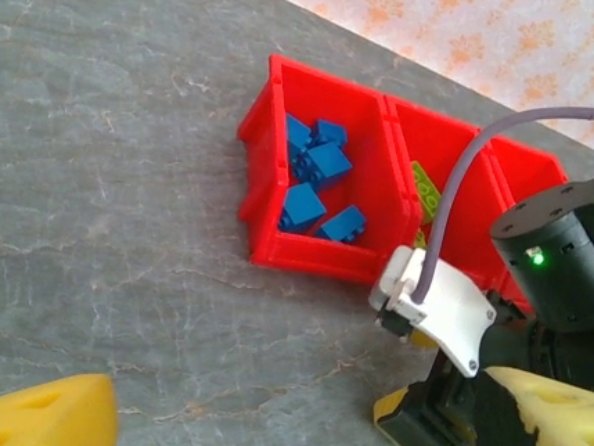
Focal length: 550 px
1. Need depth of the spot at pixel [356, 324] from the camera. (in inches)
18.0 in
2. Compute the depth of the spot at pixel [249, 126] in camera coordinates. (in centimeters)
48.1 cm
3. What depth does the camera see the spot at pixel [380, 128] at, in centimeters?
49.1 cm
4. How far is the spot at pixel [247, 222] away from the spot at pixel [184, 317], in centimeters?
10.2 cm
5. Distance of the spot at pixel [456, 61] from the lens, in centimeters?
78.0 cm
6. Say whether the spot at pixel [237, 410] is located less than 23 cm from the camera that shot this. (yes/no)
No
